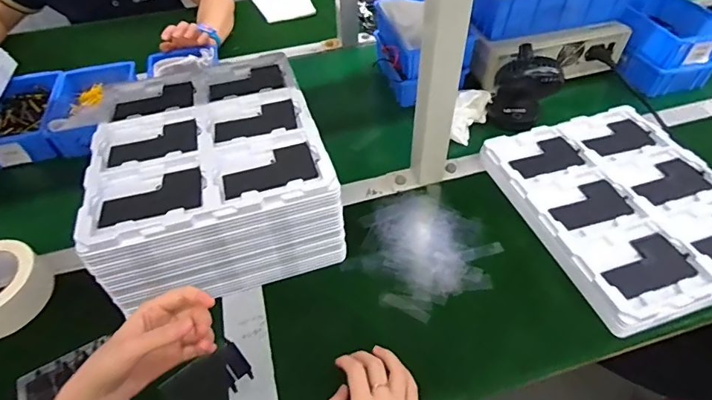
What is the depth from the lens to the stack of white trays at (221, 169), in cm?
61.3
